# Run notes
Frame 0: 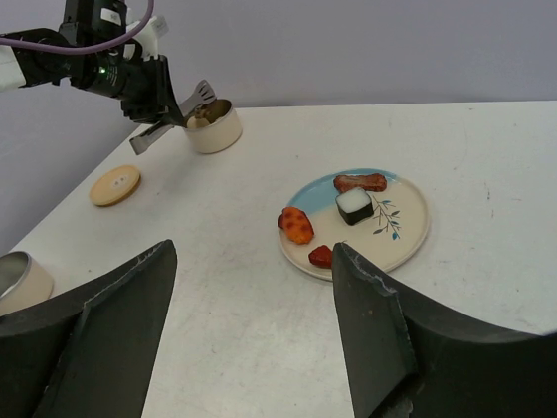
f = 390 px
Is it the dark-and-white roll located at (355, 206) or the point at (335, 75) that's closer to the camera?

The dark-and-white roll located at (355, 206).

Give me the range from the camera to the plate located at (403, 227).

51.4 centimeters.

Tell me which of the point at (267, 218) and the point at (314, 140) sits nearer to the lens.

The point at (267, 218).

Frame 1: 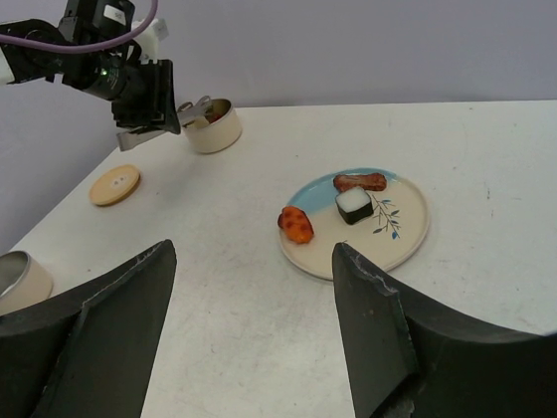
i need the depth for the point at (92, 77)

45.8 centimeters.

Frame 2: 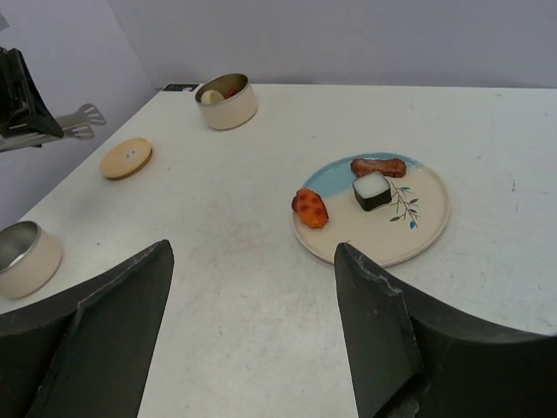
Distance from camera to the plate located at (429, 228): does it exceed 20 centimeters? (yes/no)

Yes.

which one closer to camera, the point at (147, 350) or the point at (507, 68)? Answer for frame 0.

The point at (147, 350).

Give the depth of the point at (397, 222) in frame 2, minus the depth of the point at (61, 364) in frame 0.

43.0 centimeters.

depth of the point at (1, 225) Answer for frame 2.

78.3 centimeters.

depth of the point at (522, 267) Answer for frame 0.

43.6 centimeters.

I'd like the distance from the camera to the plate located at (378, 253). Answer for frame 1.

49.5 centimeters.

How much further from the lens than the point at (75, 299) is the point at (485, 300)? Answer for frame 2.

32.0 centimeters.

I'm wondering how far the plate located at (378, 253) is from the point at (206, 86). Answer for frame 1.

63.3 centimeters.

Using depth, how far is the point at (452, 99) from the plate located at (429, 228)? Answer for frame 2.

29.3 centimeters.

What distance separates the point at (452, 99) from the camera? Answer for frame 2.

65.7 centimeters.

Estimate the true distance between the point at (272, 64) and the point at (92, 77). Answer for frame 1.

43.6 centimeters.

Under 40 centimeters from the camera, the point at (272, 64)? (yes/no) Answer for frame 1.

No.

